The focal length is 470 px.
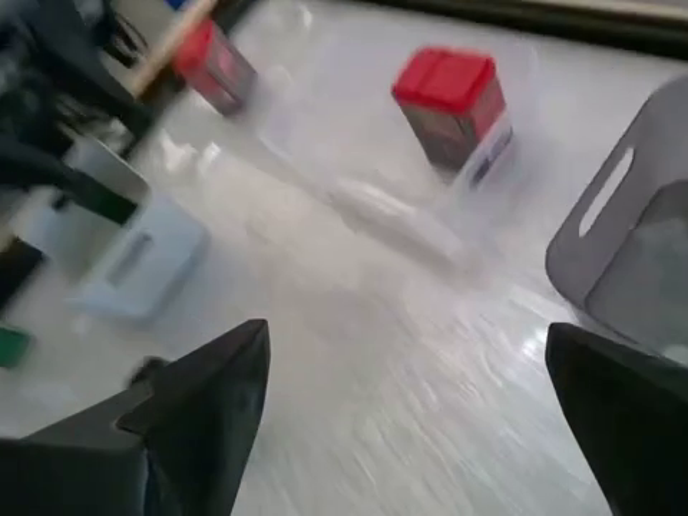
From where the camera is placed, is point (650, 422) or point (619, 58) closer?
point (650, 422)

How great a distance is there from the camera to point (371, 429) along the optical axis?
0.321 m

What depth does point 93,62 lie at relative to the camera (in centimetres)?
26.8

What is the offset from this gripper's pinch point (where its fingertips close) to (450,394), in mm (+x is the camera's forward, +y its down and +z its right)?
(196, 72, 55)

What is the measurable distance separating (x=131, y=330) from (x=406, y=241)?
316 millimetres

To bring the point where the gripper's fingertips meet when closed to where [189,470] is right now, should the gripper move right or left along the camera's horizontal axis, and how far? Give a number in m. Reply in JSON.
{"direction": "left", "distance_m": 0.039}

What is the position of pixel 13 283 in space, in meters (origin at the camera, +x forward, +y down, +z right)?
(0.659, 0.035, -0.457)

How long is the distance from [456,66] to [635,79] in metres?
0.145

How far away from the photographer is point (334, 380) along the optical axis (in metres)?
0.352

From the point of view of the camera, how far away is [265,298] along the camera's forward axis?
423 millimetres

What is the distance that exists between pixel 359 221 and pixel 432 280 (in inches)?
3.68

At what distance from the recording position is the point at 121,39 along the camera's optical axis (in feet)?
1.110

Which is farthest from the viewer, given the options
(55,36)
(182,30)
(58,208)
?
(182,30)

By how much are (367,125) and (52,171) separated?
284 mm

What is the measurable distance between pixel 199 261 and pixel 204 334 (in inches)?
3.36

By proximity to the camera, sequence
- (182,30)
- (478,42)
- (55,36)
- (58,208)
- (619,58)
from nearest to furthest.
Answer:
1. (55,36)
2. (619,58)
3. (478,42)
4. (58,208)
5. (182,30)

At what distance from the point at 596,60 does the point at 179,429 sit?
40.6 cm

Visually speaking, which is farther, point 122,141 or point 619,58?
point 122,141

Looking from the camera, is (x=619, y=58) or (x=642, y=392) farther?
(x=619, y=58)

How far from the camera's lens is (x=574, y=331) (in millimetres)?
96

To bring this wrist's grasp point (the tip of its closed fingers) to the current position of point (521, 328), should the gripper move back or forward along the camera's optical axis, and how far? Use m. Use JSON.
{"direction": "forward", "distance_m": 0.190}

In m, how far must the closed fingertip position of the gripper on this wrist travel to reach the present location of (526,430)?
0.207

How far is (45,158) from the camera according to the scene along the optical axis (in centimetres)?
24.3

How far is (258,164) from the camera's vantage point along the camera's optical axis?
512mm

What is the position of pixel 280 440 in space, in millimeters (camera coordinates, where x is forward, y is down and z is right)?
(353, 139, -48)

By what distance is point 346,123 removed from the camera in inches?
18.46

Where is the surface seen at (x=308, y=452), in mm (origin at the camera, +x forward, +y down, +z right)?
(338, 142, -25)
